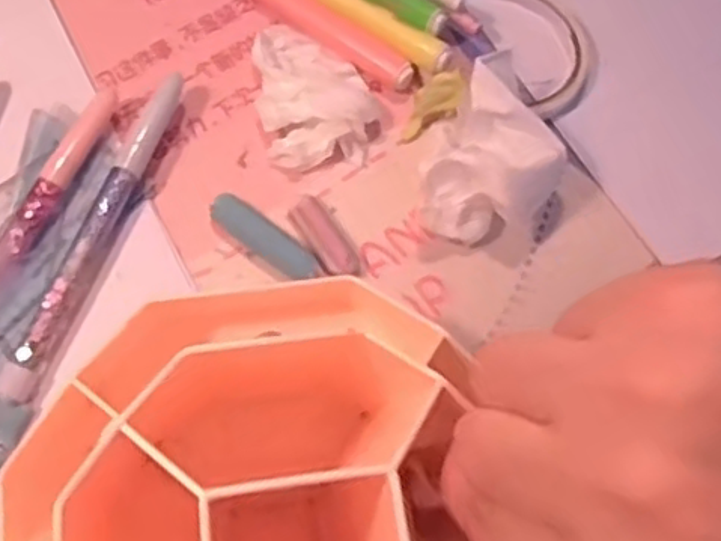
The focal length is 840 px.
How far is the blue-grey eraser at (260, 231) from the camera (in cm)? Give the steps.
Opposite edges: (215, 197), (319, 277)
True size ≈ 5.9 cm
Apparent size = √((319 − 215)² + (277 − 197)²) = 131 px
Depth = focal length × true size / apparent size = 840 × 5.9 / 131 = 37.8 cm
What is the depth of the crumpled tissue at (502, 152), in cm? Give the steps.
Opposite edges: (513, 92), (436, 236)
True size ≈ 7.3 cm
Apparent size = √((513 − 436)² + (236 − 92)²) = 163 px
Depth = focal length × true size / apparent size = 840 × 7.3 / 163 = 37.6 cm
